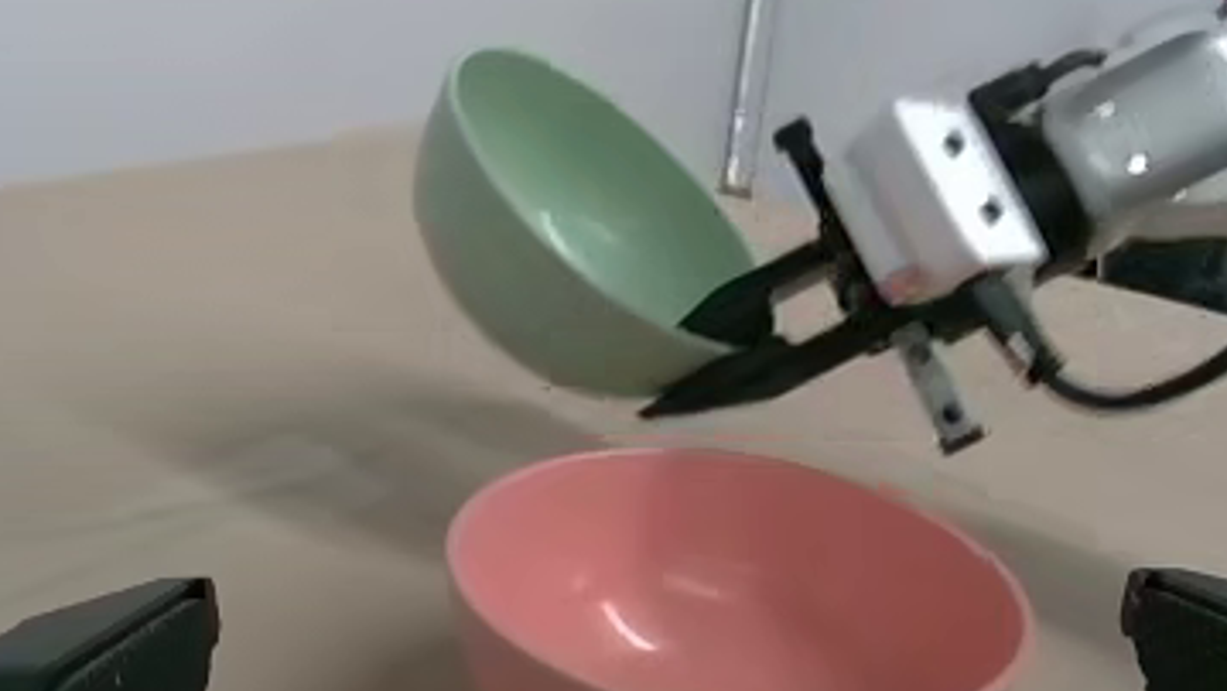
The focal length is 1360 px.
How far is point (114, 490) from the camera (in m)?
0.447
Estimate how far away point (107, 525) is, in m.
0.424
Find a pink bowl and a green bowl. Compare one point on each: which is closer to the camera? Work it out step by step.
Pink bowl: at (743, 651), depth ~ 36.5 cm
Green bowl: at (592, 189), depth ~ 48.3 cm
Comparison: 36.5 < 48.3
Closer: pink bowl
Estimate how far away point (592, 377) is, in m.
0.416
